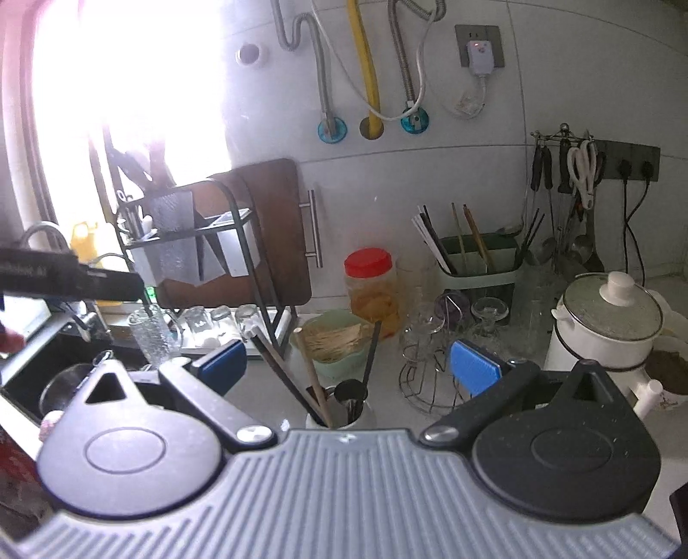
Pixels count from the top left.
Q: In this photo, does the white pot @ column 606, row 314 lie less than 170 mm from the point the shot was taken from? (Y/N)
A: N
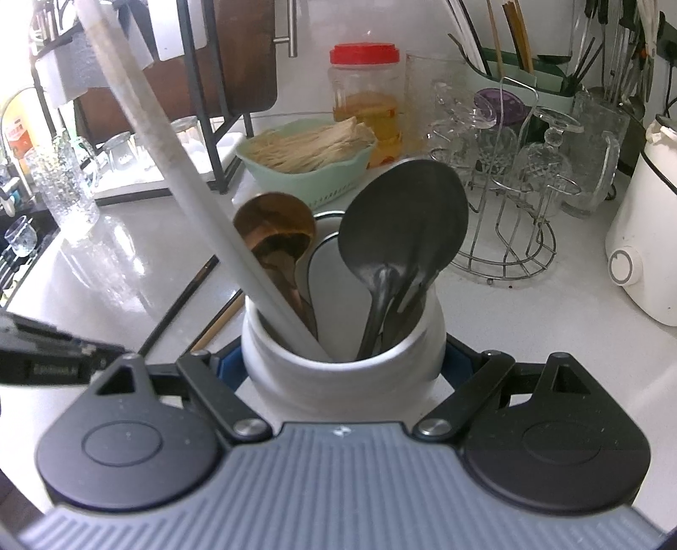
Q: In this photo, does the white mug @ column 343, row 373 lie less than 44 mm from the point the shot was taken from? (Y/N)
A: N
